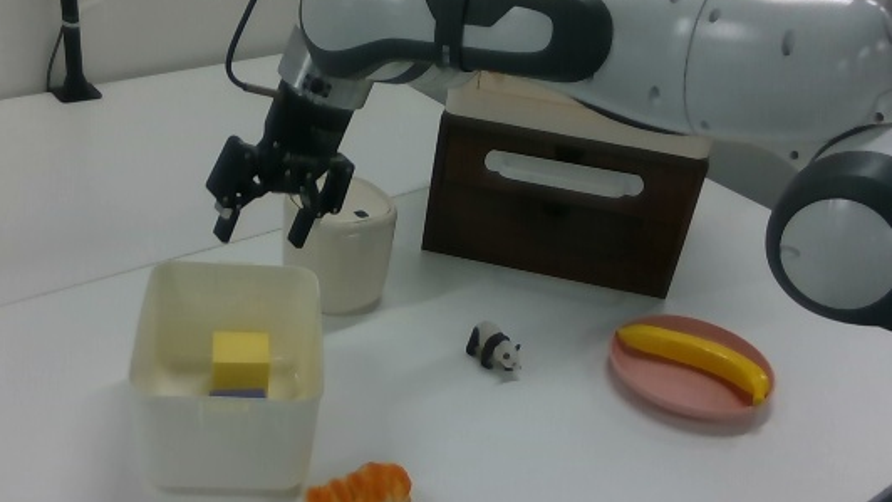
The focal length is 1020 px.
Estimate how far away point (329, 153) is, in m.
0.961
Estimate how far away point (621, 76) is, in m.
0.684
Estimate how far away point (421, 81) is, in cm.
84.9
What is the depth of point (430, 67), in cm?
82.7
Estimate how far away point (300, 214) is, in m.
1.046
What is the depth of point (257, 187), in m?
0.965
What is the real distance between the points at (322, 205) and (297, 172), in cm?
6.2
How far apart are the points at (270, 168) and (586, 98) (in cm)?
35.2
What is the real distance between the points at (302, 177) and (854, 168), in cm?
53.0
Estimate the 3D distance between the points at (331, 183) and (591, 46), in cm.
40.6
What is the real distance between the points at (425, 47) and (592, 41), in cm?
12.3
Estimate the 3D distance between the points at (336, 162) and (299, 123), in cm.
9.0
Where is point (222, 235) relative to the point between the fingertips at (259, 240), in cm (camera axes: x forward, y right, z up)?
-3.8, -3.2, 0.3
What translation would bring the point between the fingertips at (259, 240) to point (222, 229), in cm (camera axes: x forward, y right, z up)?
-4.3, -3.1, 0.9
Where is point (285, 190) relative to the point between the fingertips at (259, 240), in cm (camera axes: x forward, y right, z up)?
-3.5, 2.9, 4.7
